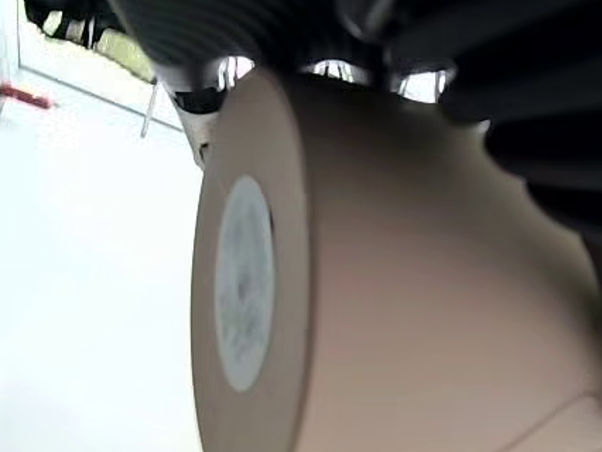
depth reading for pixel (346, 262) - 2.6 inches
sensor-to-pixel (452, 57) distance - 2.5 inches
point-to-point distance pixel (369, 163)–pixel (452, 57) - 0.8 inches
lens-to-pixel (288, 356) distance - 2.7 inches
pixel (369, 163) distance from lens - 2.9 inches
pixel (370, 187) depth from viewpoint - 2.8 inches
nearest to cam (pixel (221, 54)|pixel (351, 140)) - pixel (351, 140)
